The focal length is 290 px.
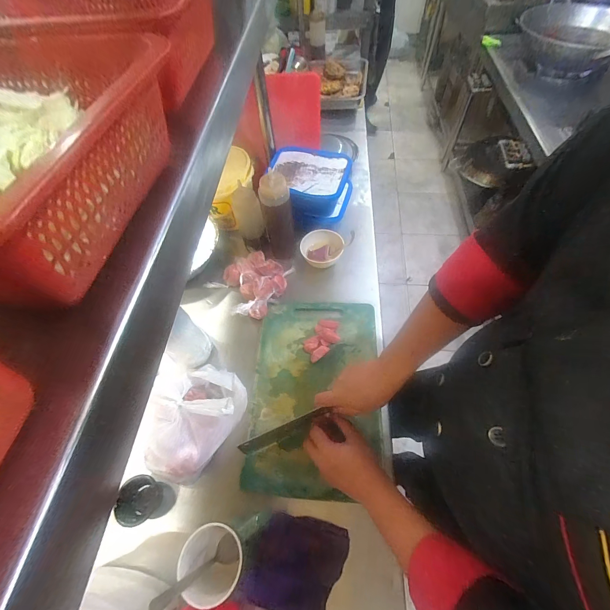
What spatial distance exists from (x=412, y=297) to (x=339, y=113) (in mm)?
1016

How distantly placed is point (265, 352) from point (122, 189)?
48.0cm

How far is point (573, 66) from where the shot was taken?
1136mm

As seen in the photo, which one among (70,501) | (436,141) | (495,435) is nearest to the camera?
(495,435)

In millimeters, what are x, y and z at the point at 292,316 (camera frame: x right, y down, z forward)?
(-31, 26, 679)

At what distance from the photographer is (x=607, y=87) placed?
1064 mm

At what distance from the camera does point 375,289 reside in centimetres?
70.3

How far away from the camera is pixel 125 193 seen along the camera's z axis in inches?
7.65

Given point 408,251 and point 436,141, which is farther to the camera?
point 436,141

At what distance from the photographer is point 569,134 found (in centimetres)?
109.6

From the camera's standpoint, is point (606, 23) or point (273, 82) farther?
point (606, 23)

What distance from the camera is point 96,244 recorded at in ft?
0.58

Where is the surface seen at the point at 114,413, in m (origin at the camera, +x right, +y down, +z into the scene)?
(-0.385, 0.220, 0.582)

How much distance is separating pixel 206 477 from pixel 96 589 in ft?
0.62

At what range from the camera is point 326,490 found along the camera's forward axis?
0.50 metres

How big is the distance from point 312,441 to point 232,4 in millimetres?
789

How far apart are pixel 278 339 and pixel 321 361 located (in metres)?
0.11

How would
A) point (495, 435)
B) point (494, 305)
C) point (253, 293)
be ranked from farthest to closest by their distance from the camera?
point (253, 293), point (494, 305), point (495, 435)

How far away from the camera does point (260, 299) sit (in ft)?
2.21

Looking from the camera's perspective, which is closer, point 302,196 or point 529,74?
point 302,196

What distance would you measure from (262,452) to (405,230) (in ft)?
5.61

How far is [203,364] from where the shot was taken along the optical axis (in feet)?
2.06

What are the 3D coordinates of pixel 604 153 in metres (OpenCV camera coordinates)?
(1.191, -0.601, 1.148)
